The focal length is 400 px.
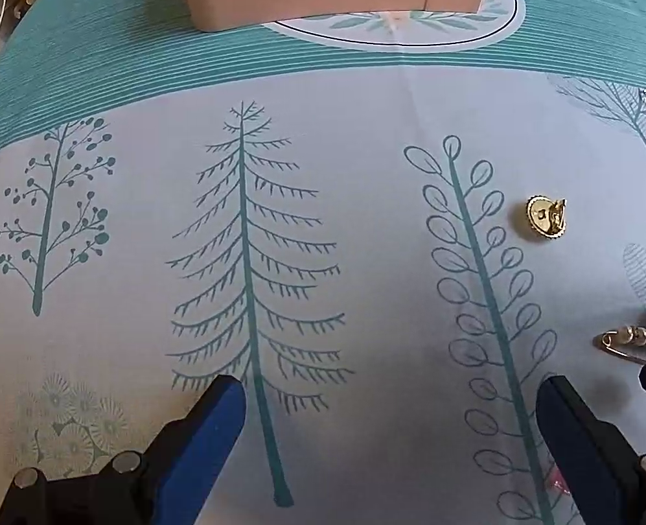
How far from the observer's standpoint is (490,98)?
172 millimetres

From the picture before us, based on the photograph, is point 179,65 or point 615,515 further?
point 179,65

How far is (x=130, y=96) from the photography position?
18.3 centimetres

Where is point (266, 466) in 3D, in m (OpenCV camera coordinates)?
(-0.020, 0.066, 0.117)

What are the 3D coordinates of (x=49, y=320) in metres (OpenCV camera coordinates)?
(-0.117, 0.023, 0.138)

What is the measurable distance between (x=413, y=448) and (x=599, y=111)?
0.20 m

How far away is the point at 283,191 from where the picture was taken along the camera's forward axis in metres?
0.15

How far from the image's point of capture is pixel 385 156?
159 millimetres

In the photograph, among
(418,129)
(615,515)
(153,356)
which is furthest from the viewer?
(418,129)

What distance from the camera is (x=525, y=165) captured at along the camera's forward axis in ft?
0.51

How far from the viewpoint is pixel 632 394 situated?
11.5cm

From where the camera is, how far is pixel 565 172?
0.15m

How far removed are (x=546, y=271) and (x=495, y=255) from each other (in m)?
0.02

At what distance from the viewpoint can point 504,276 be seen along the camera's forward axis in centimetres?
13.7

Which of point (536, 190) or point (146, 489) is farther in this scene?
point (536, 190)

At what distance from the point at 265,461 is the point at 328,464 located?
2.1cm

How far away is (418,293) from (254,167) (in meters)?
0.08

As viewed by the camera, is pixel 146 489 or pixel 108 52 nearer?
pixel 146 489

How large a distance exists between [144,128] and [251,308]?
108 mm

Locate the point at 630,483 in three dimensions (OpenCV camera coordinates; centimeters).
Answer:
(6.1, 4.6, 5.4)

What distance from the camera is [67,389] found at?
0.418 ft

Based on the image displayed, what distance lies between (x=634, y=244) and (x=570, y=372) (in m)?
0.07

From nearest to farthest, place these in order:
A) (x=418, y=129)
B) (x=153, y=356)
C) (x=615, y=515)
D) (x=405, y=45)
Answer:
(x=615, y=515)
(x=153, y=356)
(x=418, y=129)
(x=405, y=45)
